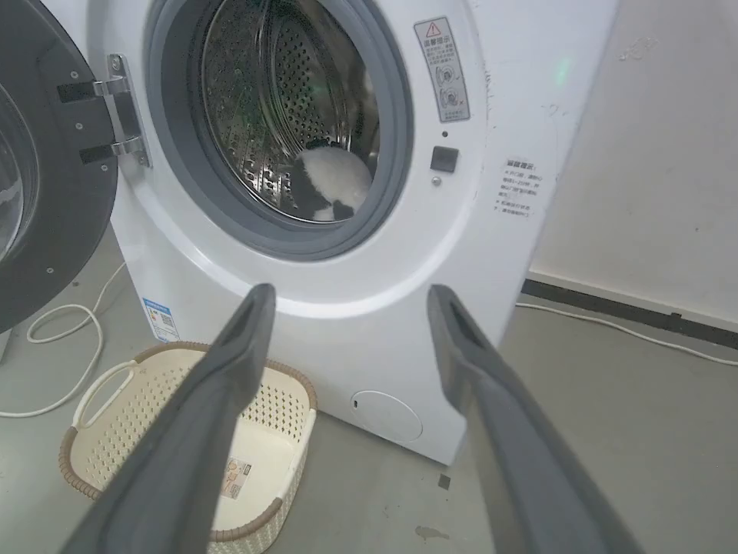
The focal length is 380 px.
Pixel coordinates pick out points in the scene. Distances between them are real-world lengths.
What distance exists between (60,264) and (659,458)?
3.151ft

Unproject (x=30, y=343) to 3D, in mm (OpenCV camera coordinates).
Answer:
(-732, 145, 743)

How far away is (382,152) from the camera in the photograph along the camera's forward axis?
366 millimetres

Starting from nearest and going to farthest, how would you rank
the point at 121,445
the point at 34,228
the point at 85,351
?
1. the point at 34,228
2. the point at 121,445
3. the point at 85,351

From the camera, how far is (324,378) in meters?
0.575

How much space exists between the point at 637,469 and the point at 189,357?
2.446 ft

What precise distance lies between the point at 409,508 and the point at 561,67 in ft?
1.877

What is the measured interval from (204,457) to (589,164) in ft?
2.889

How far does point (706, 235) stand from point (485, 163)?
712mm

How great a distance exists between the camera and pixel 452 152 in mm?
343

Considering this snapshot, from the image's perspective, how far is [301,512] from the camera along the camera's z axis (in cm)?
53.8

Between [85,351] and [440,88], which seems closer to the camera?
[440,88]

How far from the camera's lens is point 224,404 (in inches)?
2.86

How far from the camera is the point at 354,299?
1.574 ft

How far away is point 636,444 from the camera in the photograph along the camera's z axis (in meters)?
0.659

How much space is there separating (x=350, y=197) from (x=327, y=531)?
50.9cm

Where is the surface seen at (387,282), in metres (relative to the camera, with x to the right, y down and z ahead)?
(0.021, 0.006, 0.447)

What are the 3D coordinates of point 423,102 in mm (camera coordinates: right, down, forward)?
(48, -152, 331)

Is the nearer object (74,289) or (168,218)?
(168,218)

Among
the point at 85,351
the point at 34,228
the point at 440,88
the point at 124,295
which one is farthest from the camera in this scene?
the point at 124,295

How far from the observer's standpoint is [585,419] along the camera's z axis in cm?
69.4

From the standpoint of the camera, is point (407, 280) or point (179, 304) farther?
point (179, 304)

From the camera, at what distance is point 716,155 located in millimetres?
683
